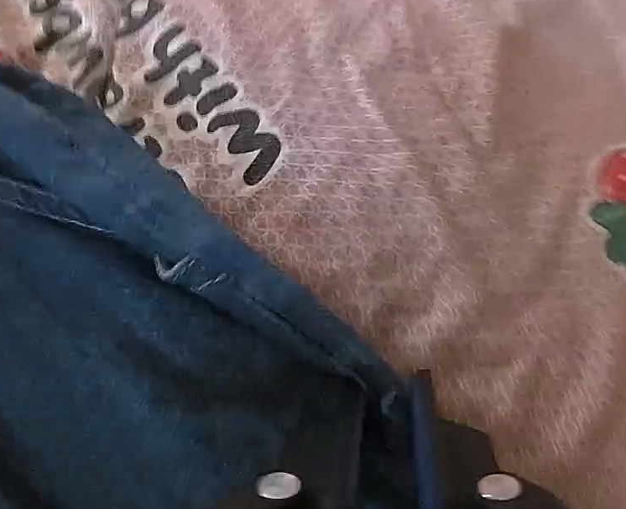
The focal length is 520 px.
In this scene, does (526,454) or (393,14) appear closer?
(526,454)

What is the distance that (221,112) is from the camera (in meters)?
0.154

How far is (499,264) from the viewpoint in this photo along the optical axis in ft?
0.467

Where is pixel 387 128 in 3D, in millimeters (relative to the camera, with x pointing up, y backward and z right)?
(40, -157, 23)

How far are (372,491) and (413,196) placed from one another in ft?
0.273

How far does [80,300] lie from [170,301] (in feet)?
0.087

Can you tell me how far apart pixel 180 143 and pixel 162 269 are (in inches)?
1.60

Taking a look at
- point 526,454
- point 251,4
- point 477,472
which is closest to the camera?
point 477,472

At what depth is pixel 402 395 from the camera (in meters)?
0.119

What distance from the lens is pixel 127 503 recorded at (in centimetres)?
11.2

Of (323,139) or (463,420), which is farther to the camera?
(323,139)

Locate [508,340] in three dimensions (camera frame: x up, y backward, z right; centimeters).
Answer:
(-2.4, -13.4, 5.3)

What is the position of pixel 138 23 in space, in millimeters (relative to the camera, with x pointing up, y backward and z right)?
(83, -168, -66)

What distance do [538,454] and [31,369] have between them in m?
0.138

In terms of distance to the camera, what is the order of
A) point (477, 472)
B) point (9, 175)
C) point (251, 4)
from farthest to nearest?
1. point (251, 4)
2. point (9, 175)
3. point (477, 472)

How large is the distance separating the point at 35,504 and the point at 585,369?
157 millimetres

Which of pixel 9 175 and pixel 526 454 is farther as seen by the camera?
pixel 9 175

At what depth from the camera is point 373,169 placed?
0.494ft

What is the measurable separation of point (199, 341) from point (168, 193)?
0.039 m

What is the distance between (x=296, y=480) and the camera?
0.259ft

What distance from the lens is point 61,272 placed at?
0.133m

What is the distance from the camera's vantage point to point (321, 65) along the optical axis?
0.540 feet

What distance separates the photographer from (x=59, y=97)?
0.482 ft
